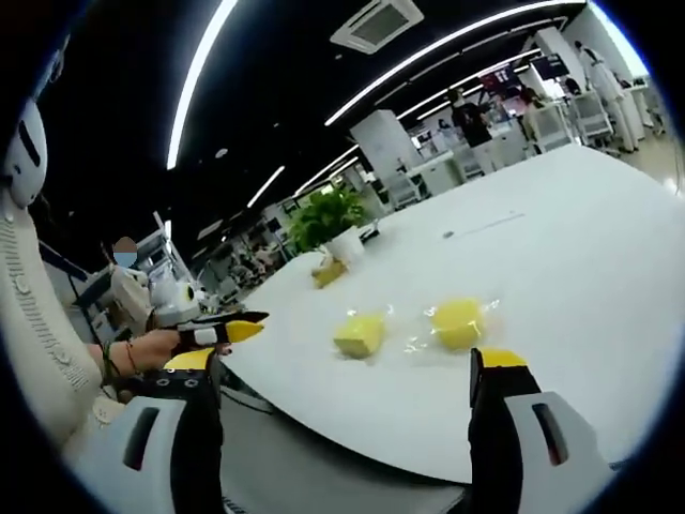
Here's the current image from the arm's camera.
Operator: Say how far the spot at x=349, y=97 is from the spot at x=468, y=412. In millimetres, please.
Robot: About 4752 mm.
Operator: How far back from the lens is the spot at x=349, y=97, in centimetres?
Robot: Looks like 366.5 cm.
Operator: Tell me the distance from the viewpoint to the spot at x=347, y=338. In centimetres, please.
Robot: It's roughly 39.3 cm from the lens.
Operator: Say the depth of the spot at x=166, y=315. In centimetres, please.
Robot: Its depth is about 25.3 cm.
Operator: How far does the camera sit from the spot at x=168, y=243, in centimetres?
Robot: Estimated at 191.4 cm.
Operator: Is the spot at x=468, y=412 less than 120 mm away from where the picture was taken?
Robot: No.
